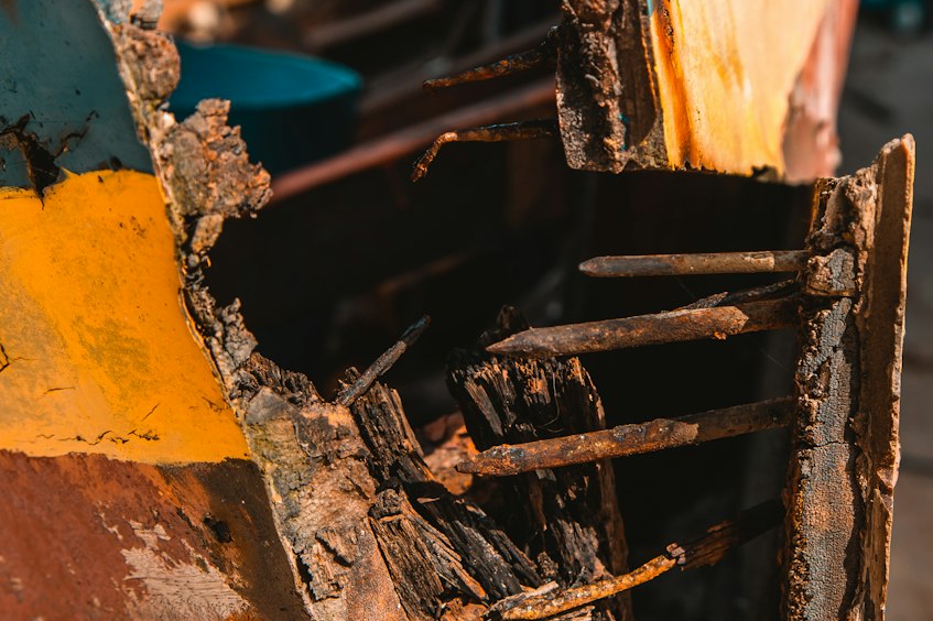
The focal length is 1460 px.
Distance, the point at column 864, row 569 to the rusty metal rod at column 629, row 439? 88 mm
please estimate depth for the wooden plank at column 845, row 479 473 mm
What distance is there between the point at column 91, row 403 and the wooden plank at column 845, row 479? 244 mm
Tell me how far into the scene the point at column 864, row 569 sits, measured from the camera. 478 mm
